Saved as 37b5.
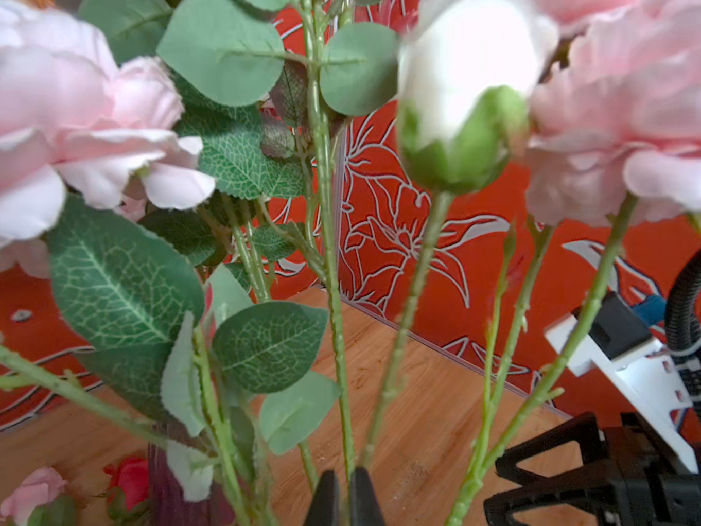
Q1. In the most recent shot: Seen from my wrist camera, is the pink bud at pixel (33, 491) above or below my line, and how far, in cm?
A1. Move 24.6 cm down.

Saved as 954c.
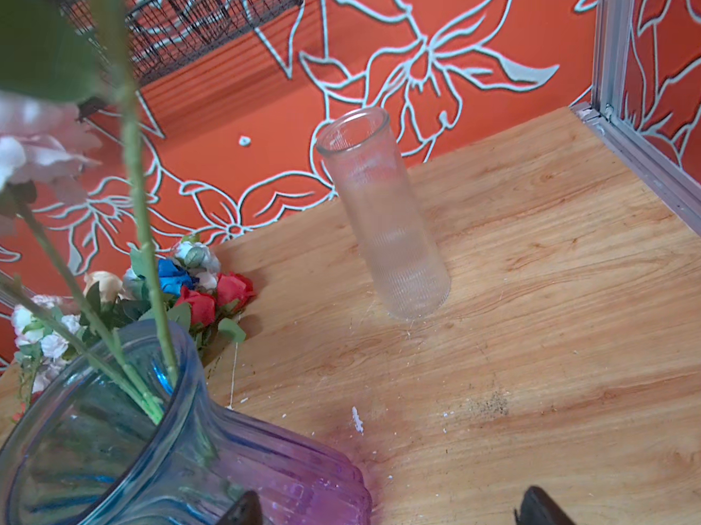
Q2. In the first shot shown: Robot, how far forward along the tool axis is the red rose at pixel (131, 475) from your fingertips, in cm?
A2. Looks like 19.6 cm.

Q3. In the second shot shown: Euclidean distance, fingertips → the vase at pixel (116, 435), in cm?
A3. Estimated at 17.3 cm.

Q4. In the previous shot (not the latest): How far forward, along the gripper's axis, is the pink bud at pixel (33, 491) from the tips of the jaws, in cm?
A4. The pink bud at pixel (33, 491) is 17.2 cm ahead.

